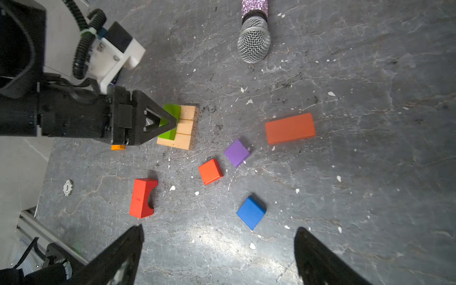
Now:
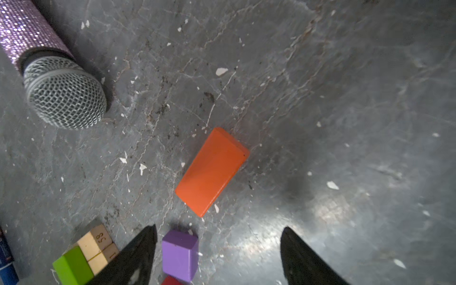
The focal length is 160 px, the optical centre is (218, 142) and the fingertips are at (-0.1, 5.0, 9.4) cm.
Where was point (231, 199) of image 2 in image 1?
[285, 150]
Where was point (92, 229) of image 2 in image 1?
[196, 106]
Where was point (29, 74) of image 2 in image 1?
[254, 21]
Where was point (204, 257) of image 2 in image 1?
[245, 165]
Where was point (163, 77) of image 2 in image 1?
[300, 72]
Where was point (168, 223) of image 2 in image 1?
[239, 136]
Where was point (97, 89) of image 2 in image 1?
[267, 50]
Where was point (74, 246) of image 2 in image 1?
[177, 105]
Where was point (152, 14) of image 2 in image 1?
[320, 43]
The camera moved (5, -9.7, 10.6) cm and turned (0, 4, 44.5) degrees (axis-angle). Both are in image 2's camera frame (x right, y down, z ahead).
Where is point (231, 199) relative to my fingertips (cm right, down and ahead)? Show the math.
Same point in image 1: (285, 150)
Lens distortion: small
With the camera's turn undone = (285, 150) rotated by (0, -4, -44.5) degrees = (260, 106)
Parallax in y = 106 - 199 = -93 px
Pixels from centre = 106 - 142 = -36 px
Depth = (focal length · move down - pixels from centre · move ahead) / parallax = (160 · (-9.7) - (-36) · 10.6) / (-93) = (-1552 - (-381.6)) / (-93) = -1170.4 / (-93) = 12.6 cm
Right of the camera ≈ 1.0 cm
Down from the camera ≈ 4.2 cm
Offset = (right, down, depth) - fingertips = (1.0, 4.2, 12.6) - (-0.1, 5.0, 9.4) = (1.1, -0.8, 3.2) cm
Is that point where the fingertips would close? no
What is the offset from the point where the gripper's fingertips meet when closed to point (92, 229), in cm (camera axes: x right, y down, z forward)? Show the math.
Same point in image 1: (196, 106)
Lens distortion: small, but non-square pixels can throw off triangulation
Estimated depth ≈ 17.6 cm
Right of the camera ≈ -14.0 cm
Down from the camera ≈ 9.0 cm
Offset = (right, down, depth) - fingertips = (-14.0, 9.0, 17.6) - (-0.1, 5.0, 9.4) = (-13.9, 4.0, 8.2) cm
Is that point where the fingertips would close? no
